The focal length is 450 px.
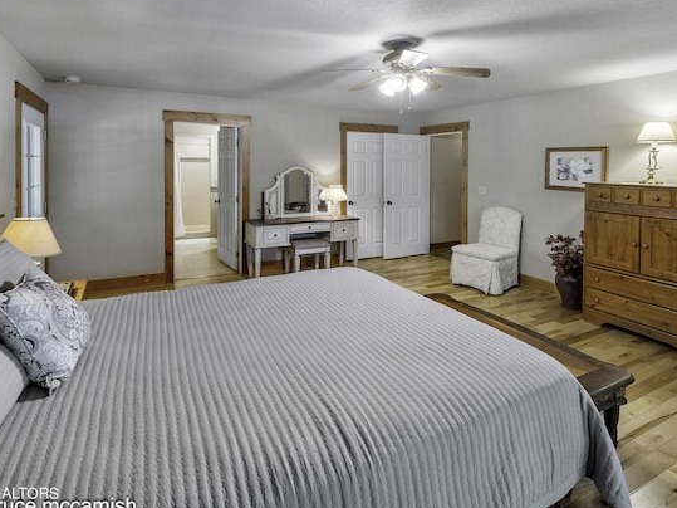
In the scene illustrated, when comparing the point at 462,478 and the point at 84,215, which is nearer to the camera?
the point at 462,478

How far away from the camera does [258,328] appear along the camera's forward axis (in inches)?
75.7

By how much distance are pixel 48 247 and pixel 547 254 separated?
15.8 feet

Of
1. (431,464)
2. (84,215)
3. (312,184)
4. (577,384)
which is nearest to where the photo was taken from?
(431,464)

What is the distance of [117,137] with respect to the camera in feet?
16.5

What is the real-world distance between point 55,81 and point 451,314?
4.73 meters

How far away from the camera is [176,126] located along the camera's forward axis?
7.86 m

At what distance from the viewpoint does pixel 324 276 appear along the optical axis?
2.79m

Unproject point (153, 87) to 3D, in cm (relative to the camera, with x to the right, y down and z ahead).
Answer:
(-203, -183, 493)

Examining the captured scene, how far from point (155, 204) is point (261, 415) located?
465 centimetres

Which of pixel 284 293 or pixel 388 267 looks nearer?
pixel 284 293

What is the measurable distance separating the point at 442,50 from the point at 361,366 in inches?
104

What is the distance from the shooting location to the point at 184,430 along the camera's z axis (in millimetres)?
1155

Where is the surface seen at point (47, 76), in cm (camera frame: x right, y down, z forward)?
(-283, -173, 438)

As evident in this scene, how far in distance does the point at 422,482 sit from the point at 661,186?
11.4 feet

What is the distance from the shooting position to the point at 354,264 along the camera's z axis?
20.1 ft

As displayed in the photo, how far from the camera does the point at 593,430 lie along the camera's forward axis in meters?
1.57

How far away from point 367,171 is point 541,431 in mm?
5554

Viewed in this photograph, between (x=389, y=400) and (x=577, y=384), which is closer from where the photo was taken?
(x=389, y=400)

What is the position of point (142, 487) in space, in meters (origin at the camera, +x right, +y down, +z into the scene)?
(-0.41, 0.49, 0.95)

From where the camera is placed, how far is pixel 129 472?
1.00 meters

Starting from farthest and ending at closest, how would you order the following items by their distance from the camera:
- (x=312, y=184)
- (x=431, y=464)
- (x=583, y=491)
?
1. (x=312, y=184)
2. (x=583, y=491)
3. (x=431, y=464)

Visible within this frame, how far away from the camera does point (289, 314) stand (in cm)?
210
